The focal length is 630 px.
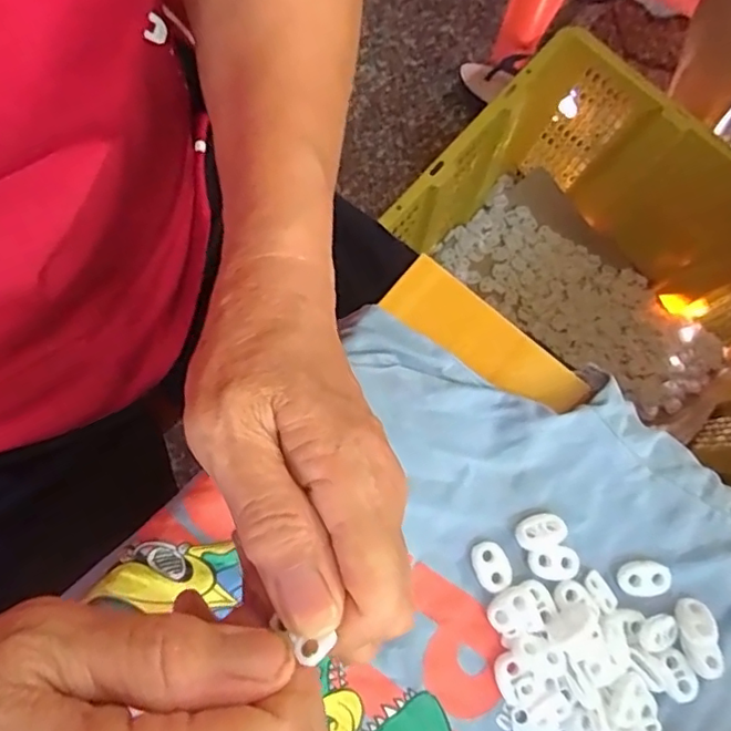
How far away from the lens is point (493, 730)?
0.878 feet

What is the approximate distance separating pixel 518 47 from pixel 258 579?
952mm

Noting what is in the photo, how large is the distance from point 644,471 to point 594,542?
0.134 feet

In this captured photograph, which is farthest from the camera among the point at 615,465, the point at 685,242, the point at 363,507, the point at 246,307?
the point at 685,242

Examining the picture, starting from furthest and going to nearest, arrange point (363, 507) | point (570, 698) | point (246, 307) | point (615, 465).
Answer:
point (615, 465)
point (570, 698)
point (246, 307)
point (363, 507)

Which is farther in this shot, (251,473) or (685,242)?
(685,242)

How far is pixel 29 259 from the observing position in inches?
10.16

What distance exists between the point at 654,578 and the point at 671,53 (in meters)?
0.96

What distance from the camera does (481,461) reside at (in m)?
0.29

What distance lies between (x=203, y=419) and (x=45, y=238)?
0.460 feet

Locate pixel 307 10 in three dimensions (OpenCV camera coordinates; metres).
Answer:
(-0.024, -0.147, 0.267)

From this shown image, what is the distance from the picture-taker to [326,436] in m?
0.17

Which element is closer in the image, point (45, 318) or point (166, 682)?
point (166, 682)

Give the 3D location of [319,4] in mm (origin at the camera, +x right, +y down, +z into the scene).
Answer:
(-20, -151, 272)

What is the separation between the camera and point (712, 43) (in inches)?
28.02

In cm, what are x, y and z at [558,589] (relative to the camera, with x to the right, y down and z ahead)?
(8.6, 10.1, 28.1)

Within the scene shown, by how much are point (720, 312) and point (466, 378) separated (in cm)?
70.5

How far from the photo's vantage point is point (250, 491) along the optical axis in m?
0.17

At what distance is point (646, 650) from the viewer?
271 mm

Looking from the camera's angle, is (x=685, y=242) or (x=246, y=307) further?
(x=685, y=242)

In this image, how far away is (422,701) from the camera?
0.870ft

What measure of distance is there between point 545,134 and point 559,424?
0.64 meters

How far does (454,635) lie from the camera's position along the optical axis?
277mm
